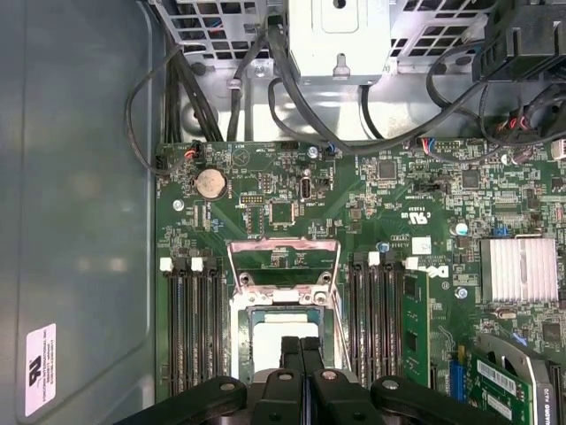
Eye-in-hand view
Q: Judging by the image, how wide do you think the silver heat sink at pixel (519, 270) is?
A: Probably around 48 mm.
Q: Depth to the cpu at pixel (275, 330), please.
A: I'd say 232 mm.
Q: distance from camera to the silver heat sink at pixel (519, 270)?
A: 231 mm.
